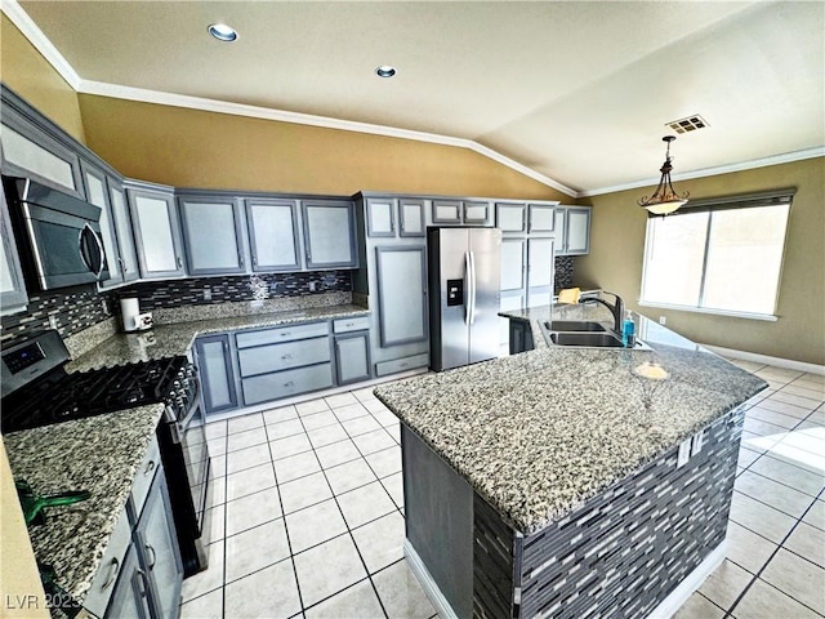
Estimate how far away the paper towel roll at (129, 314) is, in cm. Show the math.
Opposite edges: (129, 298), (132, 331)
Physical span ≈ 28.1 cm
Span in pixels = √((132 - 129)² + (331 - 298)²) = 33 px
Focal length ≈ 340 px
Distance = focal length · physical span / span in pixels = 340 · 28.1 / 33 = 289.5 cm
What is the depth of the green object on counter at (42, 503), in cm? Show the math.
Opposite edges: (22, 509), (90, 493)
Physical span ≈ 15.0 cm
Span in pixels = √((90 - 22)² + (509 - 493)²) = 70 px
Distance = focal length · physical span / span in pixels = 340 · 15.0 / 70 = 72.9 cm
